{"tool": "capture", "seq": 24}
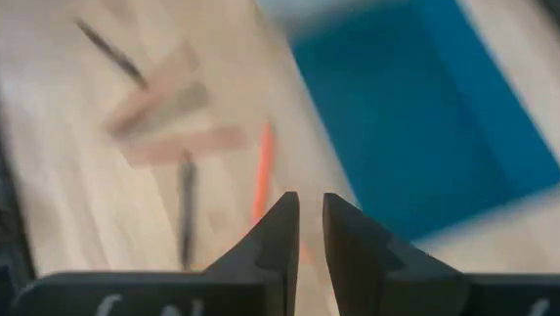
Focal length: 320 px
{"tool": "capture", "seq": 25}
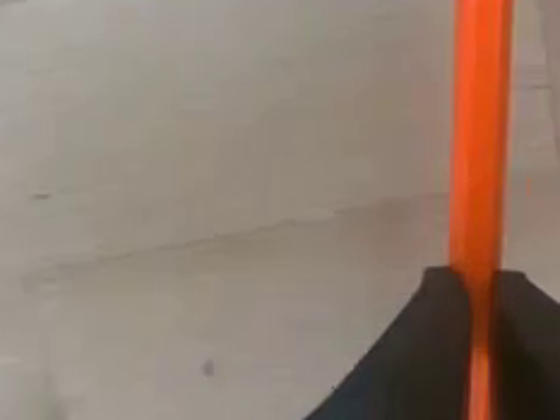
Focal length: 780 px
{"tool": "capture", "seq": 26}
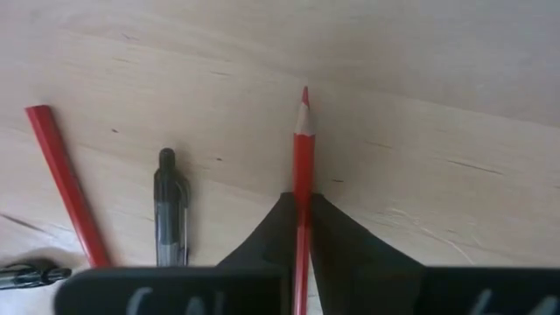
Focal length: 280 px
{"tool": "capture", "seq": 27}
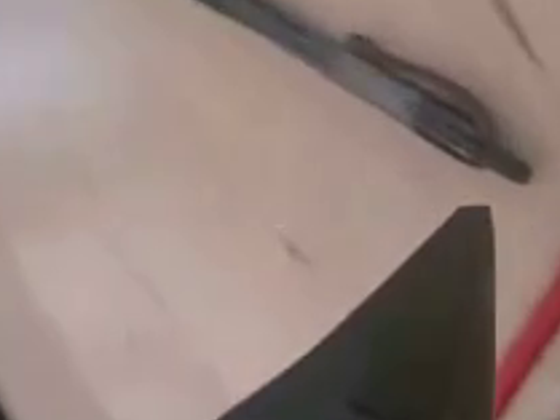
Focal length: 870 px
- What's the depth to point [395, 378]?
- 6.5 centimetres from the camera.
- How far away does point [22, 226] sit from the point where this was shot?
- Close to 30.6 centimetres.
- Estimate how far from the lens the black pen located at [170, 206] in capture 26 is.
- I'd estimate 11.6 centimetres.
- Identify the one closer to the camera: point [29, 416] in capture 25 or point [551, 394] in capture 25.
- Closer: point [551, 394] in capture 25
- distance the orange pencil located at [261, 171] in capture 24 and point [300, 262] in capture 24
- ~11.4 centimetres
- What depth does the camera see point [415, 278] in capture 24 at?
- Point [415, 278] in capture 24 sits about 5.3 centimetres away.
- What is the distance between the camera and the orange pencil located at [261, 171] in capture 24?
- Looks like 38.2 centimetres.
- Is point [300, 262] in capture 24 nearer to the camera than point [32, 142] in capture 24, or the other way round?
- It's point [300, 262] in capture 24.
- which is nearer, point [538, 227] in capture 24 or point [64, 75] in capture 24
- The closer one is point [538, 227] in capture 24.
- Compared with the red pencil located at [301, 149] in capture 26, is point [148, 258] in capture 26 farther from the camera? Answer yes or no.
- yes
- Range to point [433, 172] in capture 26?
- Approximately 9.8 centimetres.
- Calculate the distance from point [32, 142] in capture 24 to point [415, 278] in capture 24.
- About 51.7 centimetres, straight-line.
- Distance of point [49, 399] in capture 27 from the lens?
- Point [49, 399] in capture 27 sits about 31.8 centimetres away.
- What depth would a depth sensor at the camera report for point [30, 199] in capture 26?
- 14.2 centimetres from the camera.
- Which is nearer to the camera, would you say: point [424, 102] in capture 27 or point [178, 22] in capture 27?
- Looks like point [424, 102] in capture 27.
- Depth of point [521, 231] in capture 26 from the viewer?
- Estimated at 9.8 centimetres.
